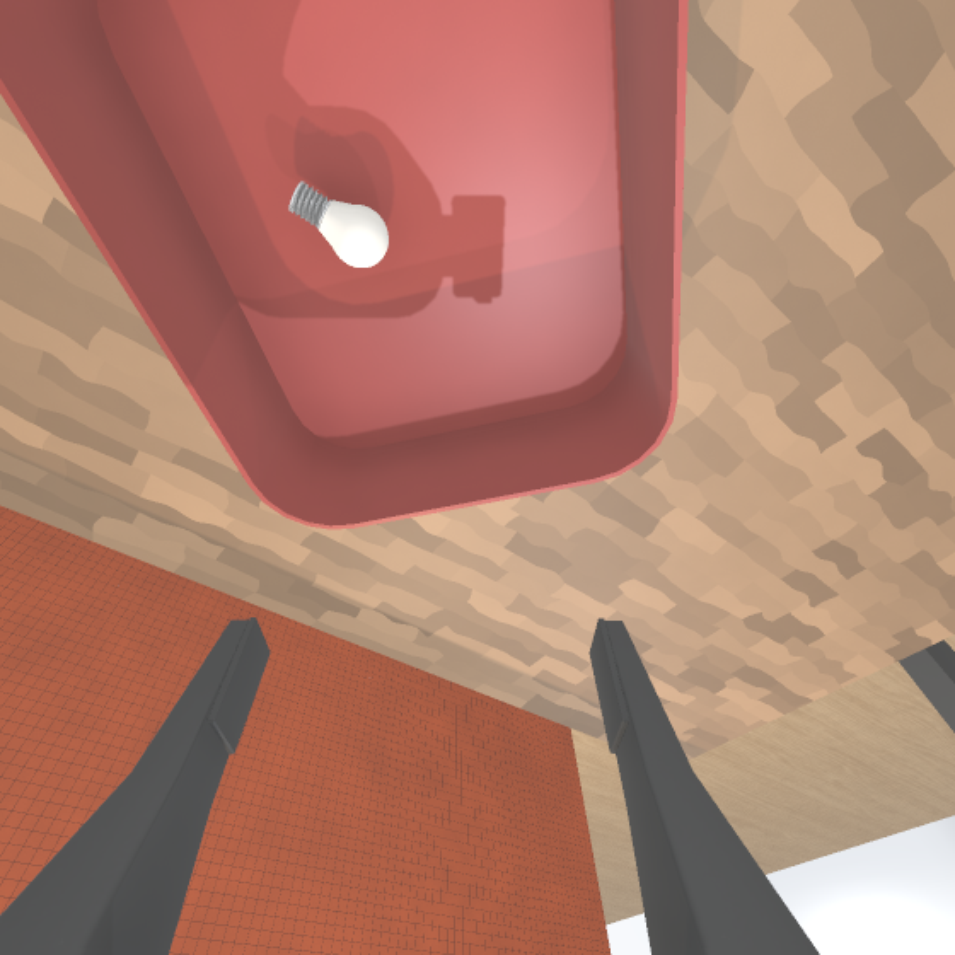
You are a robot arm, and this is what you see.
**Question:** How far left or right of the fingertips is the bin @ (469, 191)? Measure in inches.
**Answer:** Right: 0.4 inches.

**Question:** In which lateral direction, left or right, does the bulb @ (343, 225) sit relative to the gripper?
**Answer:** Left.

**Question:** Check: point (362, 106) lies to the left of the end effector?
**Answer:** Yes.

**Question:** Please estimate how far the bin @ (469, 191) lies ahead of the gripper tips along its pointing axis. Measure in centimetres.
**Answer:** 18.1 centimetres.

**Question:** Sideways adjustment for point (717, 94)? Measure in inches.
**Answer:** Right: 4.5 inches.

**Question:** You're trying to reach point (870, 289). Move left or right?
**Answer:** Right.

